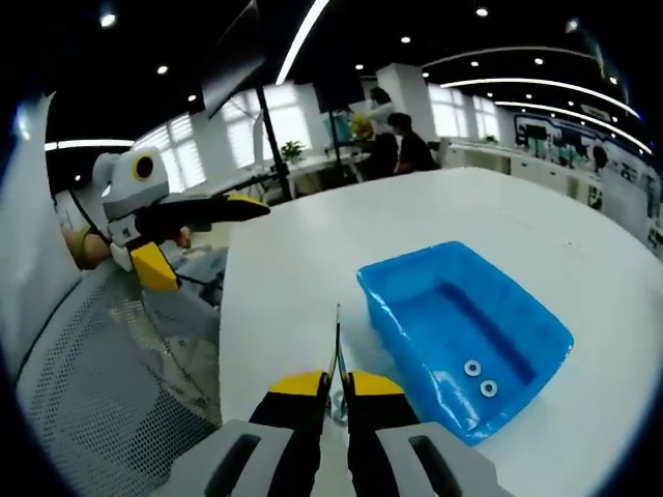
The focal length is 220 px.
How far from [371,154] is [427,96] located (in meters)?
2.509

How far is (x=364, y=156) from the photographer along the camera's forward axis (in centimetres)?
203.9

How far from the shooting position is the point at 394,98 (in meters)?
2.979

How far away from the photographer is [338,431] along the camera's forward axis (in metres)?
0.124

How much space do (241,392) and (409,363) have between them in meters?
0.143

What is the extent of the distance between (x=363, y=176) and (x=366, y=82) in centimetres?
322.9

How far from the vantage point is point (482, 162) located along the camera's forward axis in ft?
7.756

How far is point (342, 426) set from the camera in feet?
0.416

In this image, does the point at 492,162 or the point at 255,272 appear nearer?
the point at 255,272

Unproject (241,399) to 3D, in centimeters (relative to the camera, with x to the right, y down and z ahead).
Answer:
(-8.1, 11.6, 15.2)

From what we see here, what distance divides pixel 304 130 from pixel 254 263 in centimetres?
421.4

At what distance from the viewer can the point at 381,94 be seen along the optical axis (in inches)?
69.32

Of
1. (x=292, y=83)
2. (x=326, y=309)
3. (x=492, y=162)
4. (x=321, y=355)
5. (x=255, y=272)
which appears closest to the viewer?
(x=321, y=355)

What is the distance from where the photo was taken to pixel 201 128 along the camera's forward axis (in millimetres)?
2962

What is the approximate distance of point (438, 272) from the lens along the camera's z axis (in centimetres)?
22.1

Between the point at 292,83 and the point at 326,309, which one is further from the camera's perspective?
the point at 292,83

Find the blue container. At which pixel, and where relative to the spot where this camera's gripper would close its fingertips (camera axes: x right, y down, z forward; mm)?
[462,330], offset (116, 0, 49)

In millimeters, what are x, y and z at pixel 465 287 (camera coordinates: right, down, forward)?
(139, 23, 202)

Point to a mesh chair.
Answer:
(114, 392)
